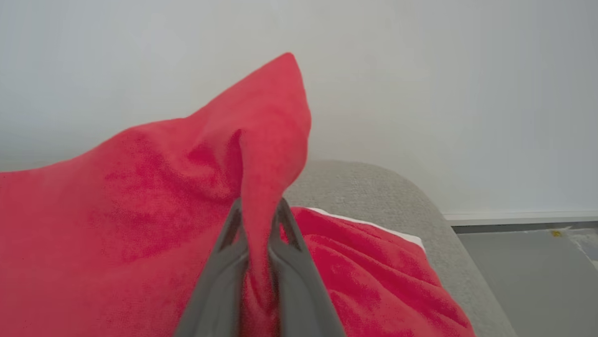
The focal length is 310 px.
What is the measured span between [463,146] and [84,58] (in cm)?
53.8

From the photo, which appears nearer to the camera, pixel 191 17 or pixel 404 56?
pixel 191 17

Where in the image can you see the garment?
(121,248)

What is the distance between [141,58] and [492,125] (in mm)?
493

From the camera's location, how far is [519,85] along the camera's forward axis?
0.446 m

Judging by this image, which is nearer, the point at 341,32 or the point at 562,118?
the point at 341,32

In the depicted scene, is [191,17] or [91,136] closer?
[191,17]

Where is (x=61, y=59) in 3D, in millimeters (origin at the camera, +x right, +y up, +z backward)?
(-265, 123, -326)

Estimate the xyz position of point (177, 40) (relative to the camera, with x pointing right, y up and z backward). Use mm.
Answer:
(-133, 141, -338)

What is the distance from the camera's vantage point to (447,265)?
11.00 inches

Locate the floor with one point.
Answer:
[550, 298]

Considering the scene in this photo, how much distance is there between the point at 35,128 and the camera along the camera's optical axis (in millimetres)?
372

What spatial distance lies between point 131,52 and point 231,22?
0.116m

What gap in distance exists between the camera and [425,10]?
0.363 meters

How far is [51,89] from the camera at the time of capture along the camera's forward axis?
0.345 meters

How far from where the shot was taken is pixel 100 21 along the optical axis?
311 millimetres

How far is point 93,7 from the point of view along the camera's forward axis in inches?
11.86

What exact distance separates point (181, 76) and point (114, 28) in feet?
0.266

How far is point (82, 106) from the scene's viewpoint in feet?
1.201
